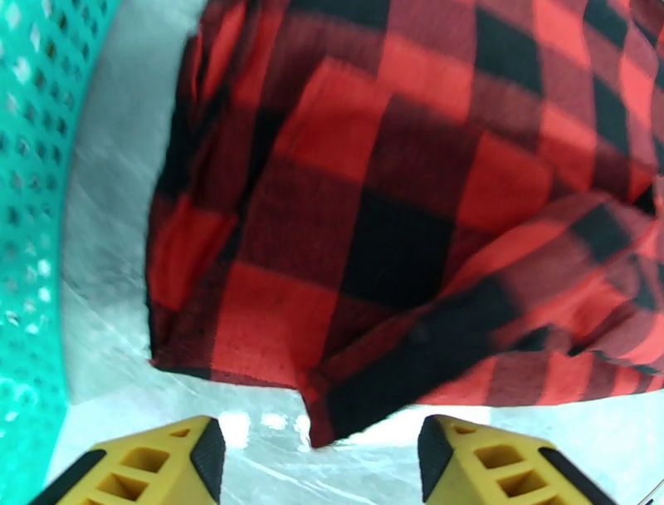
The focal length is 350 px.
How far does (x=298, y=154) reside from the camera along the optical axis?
0.114 m

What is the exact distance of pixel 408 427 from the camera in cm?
14.3

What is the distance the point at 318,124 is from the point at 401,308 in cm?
7.2

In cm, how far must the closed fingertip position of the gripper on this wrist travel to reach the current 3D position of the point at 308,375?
3.0

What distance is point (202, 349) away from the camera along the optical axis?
11.5 cm

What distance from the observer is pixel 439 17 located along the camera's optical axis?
0.111 meters

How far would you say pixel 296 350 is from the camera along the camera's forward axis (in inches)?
4.76

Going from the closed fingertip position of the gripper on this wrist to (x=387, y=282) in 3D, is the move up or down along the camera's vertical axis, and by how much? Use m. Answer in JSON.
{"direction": "up", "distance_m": 0.040}

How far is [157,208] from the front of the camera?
116 mm

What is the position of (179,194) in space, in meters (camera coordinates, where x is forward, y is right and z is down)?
(0.112, -0.050, -0.023)

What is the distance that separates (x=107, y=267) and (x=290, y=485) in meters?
0.129

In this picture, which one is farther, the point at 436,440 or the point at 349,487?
the point at 349,487

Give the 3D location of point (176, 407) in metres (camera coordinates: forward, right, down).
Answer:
(0.132, -0.064, 0.064)

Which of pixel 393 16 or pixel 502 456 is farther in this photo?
pixel 393 16

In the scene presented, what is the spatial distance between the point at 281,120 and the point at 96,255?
0.091m

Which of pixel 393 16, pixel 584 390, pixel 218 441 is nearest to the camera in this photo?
pixel 218 441

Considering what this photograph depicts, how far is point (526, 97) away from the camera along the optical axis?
0.120m

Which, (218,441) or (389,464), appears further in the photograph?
(389,464)

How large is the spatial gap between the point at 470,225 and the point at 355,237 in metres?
0.046

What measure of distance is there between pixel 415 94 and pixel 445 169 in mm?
31

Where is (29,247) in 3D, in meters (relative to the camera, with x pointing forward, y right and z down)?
(0.088, -0.105, -0.004)

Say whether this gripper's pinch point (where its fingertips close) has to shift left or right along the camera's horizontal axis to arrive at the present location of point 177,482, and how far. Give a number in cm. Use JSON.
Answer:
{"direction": "left", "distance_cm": 3.3}

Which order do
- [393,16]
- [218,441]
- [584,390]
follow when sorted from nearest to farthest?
[218,441], [393,16], [584,390]

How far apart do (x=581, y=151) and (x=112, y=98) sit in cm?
21.3

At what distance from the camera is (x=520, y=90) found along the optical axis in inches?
4.70

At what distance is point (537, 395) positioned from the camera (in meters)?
0.140

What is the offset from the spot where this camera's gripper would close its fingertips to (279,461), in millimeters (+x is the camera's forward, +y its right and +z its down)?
(49, -23, 44)
